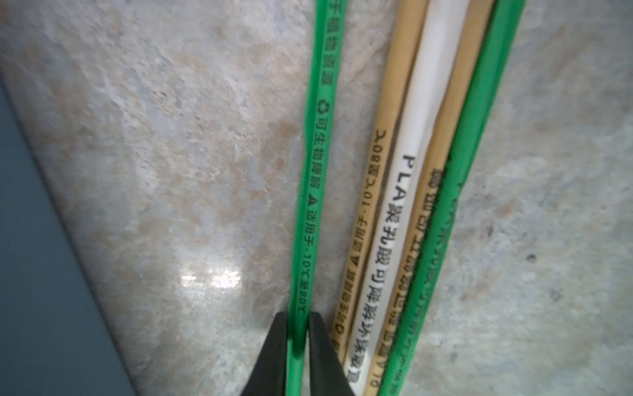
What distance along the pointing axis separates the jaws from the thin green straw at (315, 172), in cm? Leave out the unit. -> 1.3
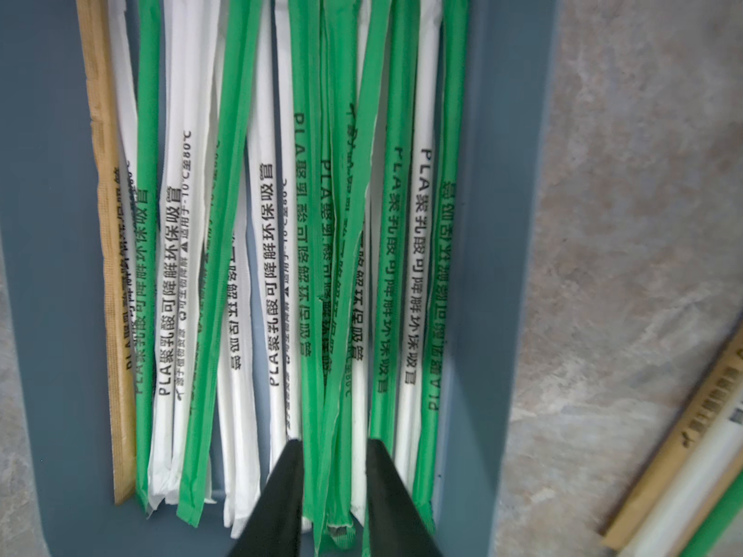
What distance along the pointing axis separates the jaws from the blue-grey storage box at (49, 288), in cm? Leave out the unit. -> 5.4
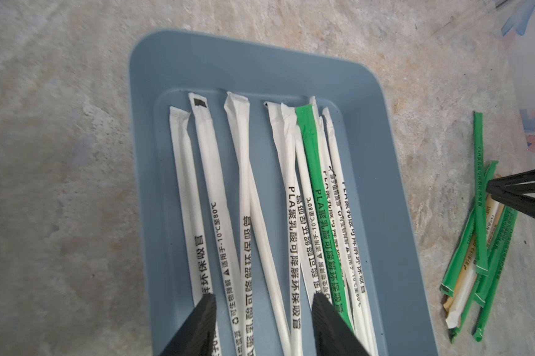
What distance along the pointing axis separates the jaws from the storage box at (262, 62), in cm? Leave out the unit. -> 9.8
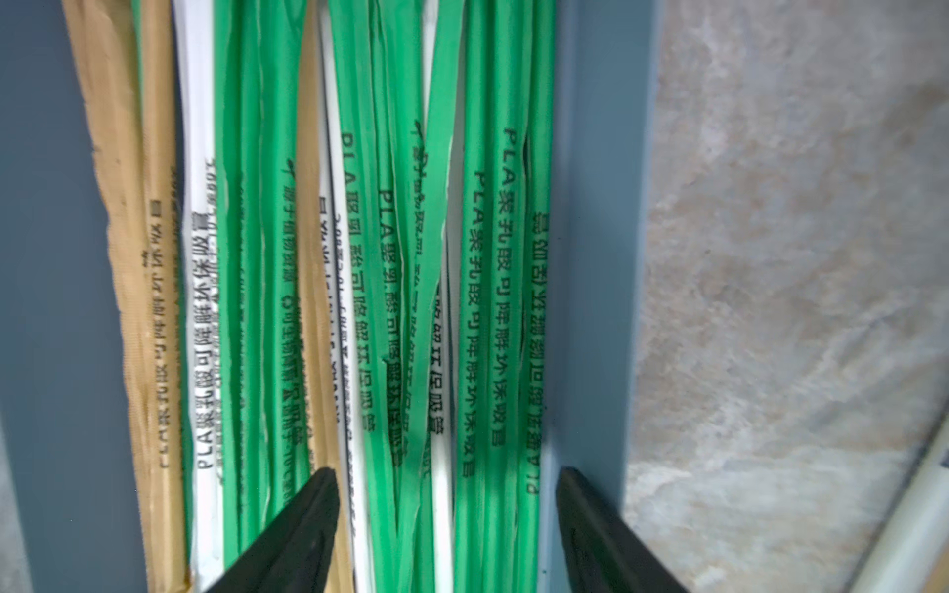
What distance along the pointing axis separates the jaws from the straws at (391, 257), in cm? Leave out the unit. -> 3.8
